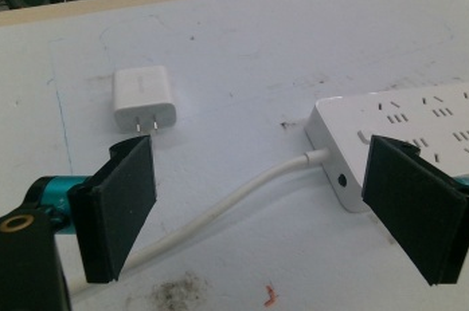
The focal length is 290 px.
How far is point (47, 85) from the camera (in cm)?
26.6
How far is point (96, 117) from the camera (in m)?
0.245
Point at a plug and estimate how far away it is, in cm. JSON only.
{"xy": [140, 98], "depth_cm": 22.1}
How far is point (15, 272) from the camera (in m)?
0.051
